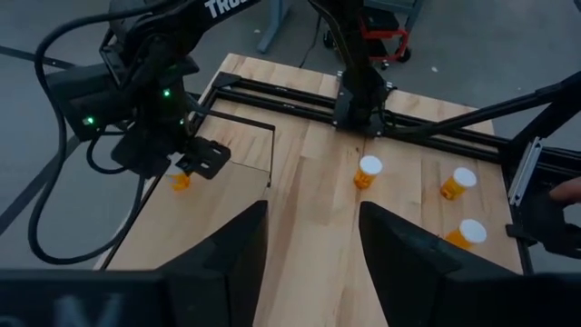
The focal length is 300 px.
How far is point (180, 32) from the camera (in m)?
0.302
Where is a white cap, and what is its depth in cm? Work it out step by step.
Pixel: (473, 231)
Endpoints: (460, 231), (486, 231)
Span in the image = 486 - 460 = 26 px
True span: about 4.6 cm
Depth = focal length * true span / span in the image = 300 * 4.6 / 26 = 53.1 cm
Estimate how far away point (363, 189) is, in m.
0.635
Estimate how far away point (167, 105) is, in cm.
35.6
